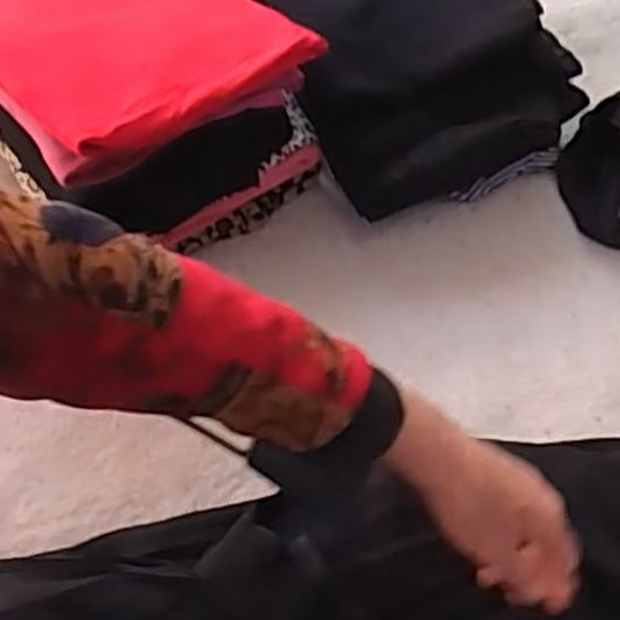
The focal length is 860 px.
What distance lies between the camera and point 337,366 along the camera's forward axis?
422 millimetres

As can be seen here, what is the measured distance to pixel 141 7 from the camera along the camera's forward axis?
60.7 cm

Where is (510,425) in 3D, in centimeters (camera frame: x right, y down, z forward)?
(13.6, 7.9, 59.4)

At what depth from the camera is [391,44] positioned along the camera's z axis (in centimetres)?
64.3

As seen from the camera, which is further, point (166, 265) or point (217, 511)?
point (217, 511)

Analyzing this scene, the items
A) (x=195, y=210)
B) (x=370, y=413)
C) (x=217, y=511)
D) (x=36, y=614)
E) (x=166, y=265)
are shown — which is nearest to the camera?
(x=166, y=265)

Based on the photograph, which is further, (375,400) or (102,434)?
(102,434)

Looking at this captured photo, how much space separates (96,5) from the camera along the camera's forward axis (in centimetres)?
60.0

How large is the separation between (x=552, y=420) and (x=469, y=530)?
0.163 m

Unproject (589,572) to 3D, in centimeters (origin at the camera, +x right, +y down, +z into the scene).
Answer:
(16.9, 15.9, 53.2)

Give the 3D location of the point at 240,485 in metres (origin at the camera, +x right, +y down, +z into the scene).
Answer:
(-0.047, 0.118, 0.581)

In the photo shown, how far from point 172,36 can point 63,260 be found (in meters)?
0.284

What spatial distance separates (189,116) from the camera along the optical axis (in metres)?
0.555

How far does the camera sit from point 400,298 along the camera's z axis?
650 millimetres

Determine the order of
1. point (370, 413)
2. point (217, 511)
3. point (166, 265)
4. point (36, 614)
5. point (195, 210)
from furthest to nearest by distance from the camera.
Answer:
point (195, 210)
point (217, 511)
point (36, 614)
point (370, 413)
point (166, 265)

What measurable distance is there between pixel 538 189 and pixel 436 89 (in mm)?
124

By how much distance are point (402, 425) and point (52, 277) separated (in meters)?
0.189

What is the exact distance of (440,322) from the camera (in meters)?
0.639

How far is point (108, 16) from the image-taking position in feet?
1.938

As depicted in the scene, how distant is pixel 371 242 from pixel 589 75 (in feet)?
0.799

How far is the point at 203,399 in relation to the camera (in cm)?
41.6

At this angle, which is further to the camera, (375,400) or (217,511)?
(217,511)

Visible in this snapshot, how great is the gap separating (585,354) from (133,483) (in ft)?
1.075
